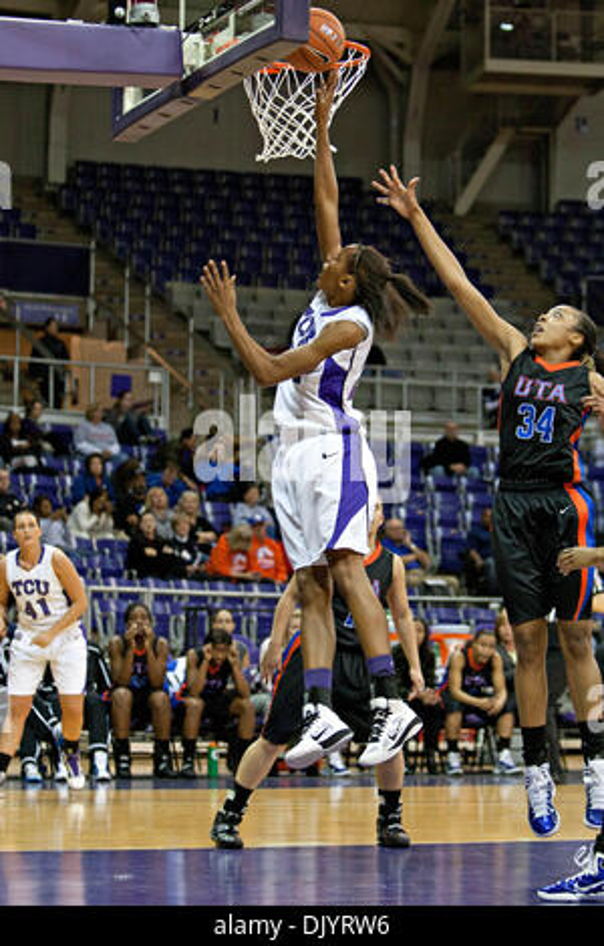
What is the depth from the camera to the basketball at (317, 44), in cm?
706.6
